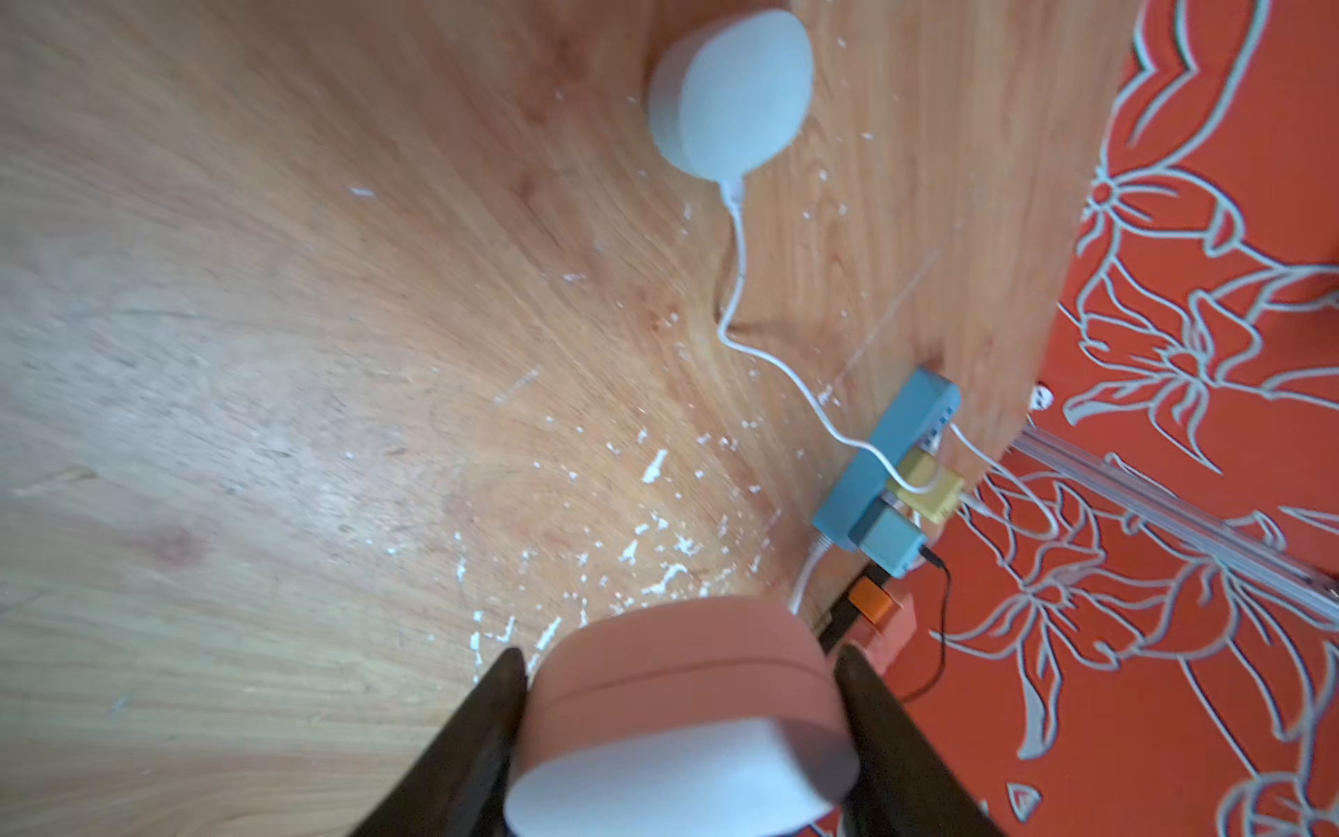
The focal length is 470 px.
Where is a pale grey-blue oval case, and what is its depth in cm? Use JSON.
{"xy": [727, 95], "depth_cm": 14.8}
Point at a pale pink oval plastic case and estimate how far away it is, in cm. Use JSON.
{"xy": [681, 717], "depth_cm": 6.5}
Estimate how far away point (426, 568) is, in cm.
19.1
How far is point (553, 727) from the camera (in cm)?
6.9
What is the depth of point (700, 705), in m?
0.066
